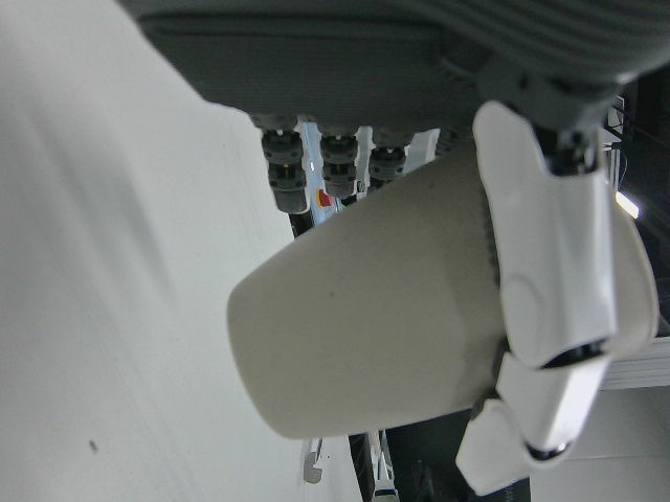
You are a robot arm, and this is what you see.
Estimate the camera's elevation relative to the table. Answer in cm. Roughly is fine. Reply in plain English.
It's 17 centimetres up.
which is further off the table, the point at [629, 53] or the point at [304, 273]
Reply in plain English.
It's the point at [629, 53].
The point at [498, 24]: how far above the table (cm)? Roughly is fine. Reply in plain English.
Its height is 19 centimetres.
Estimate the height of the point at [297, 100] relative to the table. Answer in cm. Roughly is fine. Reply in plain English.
Its height is 15 centimetres.
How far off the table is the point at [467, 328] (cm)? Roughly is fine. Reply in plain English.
Its height is 18 centimetres.
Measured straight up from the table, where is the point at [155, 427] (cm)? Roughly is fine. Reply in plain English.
Its height is 0 centimetres.
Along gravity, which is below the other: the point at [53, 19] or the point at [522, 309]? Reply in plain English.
The point at [53, 19] is lower.
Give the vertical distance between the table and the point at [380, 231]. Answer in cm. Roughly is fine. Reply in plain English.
It's 16 centimetres up.
